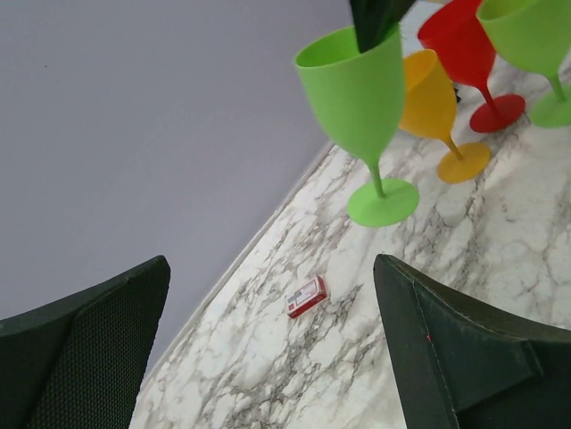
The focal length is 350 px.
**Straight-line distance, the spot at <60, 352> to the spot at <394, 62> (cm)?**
26.1 cm

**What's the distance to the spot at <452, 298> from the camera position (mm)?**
95 mm

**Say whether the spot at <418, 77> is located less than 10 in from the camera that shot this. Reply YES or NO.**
NO

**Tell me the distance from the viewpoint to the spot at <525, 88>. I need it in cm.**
49.9 cm

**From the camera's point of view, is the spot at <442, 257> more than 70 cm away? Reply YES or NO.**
NO

